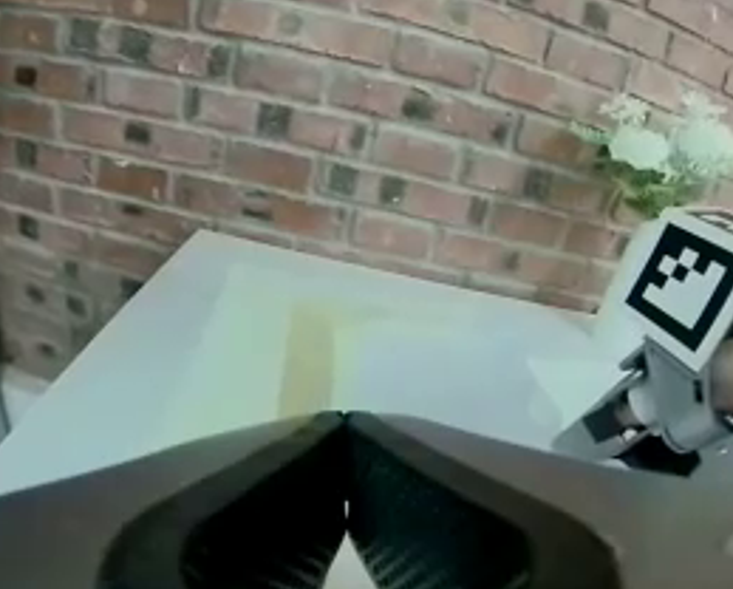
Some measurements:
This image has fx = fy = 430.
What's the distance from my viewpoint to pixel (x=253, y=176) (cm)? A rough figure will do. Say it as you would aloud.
Fifty-three centimetres.
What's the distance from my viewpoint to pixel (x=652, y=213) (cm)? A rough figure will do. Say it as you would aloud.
Forty-seven centimetres.
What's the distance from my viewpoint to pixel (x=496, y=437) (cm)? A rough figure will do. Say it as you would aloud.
Thirty-six centimetres.
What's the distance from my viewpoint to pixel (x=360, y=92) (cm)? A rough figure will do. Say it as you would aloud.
Forty-eight centimetres.
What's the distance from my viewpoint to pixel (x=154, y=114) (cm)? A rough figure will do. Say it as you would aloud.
Forty-eight centimetres.
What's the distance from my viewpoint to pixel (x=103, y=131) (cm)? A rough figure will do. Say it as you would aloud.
Forty-nine centimetres.
